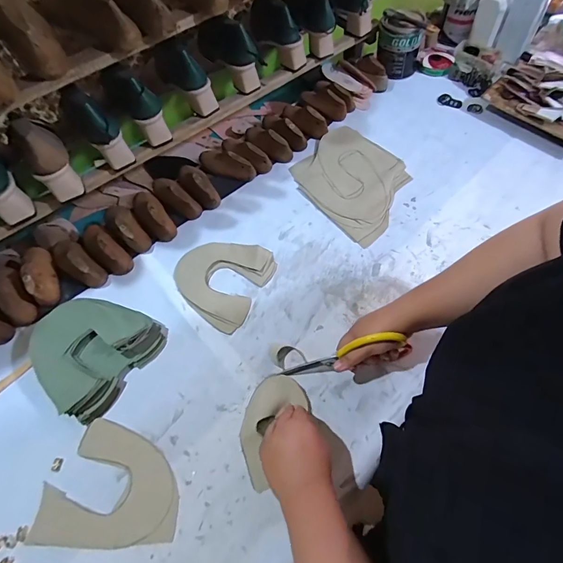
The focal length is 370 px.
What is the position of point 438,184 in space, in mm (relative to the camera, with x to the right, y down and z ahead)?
(345, -215, 742)

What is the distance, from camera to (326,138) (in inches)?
32.28

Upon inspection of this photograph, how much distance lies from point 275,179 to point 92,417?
0.545 meters

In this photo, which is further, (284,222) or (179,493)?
(284,222)

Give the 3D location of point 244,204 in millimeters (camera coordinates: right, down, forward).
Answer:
(-74, -170, 781)

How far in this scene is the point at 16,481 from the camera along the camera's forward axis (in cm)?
61.9

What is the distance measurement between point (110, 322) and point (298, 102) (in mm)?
660

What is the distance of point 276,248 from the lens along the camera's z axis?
2.390 ft

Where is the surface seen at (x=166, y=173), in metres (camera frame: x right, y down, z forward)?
(-0.309, -0.305, 1.027)

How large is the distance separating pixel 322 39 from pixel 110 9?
0.453 meters

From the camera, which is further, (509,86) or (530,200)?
(509,86)

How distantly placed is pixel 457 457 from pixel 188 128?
0.752 metres

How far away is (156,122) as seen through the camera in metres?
0.718

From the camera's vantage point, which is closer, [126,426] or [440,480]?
[440,480]

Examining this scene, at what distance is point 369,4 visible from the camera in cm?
76.9

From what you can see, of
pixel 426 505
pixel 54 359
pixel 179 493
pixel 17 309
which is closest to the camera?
pixel 426 505

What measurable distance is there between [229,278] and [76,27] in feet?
1.541

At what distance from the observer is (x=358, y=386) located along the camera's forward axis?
23.58 inches

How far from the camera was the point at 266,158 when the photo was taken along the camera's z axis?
784mm

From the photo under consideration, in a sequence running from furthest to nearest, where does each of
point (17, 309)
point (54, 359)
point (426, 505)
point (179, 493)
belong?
point (17, 309)
point (54, 359)
point (179, 493)
point (426, 505)

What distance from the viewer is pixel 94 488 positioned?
23.59 inches

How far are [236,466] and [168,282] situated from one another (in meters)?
0.340

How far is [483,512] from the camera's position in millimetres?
469
